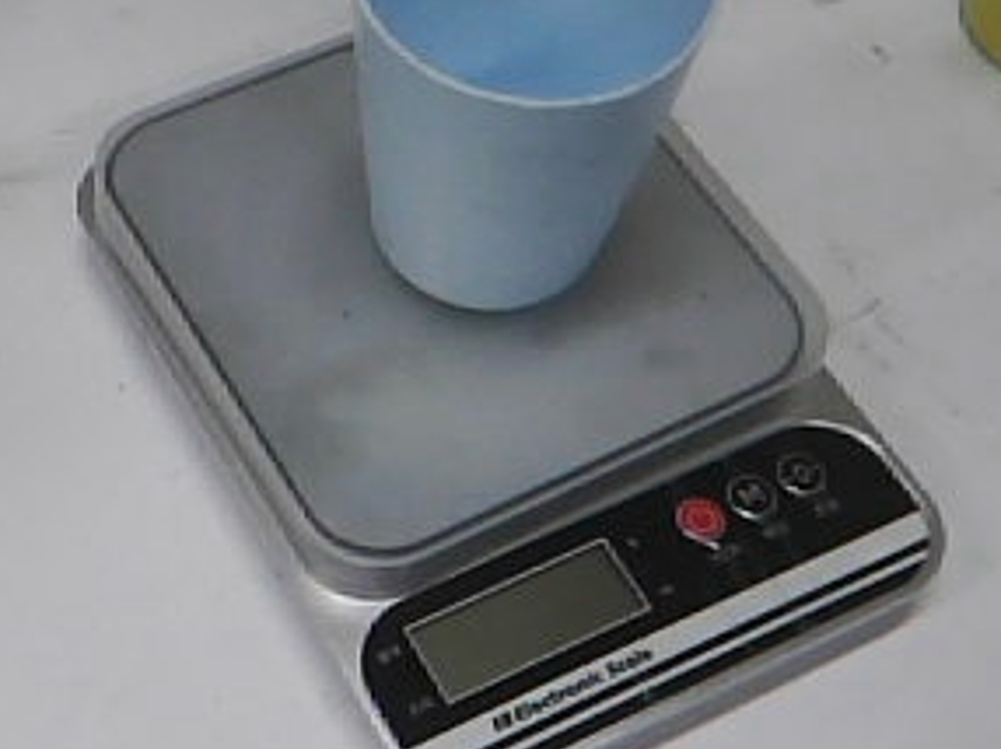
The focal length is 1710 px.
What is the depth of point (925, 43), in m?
0.513
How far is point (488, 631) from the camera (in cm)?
39.0
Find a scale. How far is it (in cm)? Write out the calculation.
Location: (568, 519)
Edges: (260, 511), (757, 231)
Size in pixels = sqrt((757 - 260)^2 + (511 - 231)^2) = 570 px
True size: about 14.5 cm
Depth = focal length * true size / size in pixels = 1710 * 14.5 / 570 = 43.5 cm
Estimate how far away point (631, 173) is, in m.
0.374
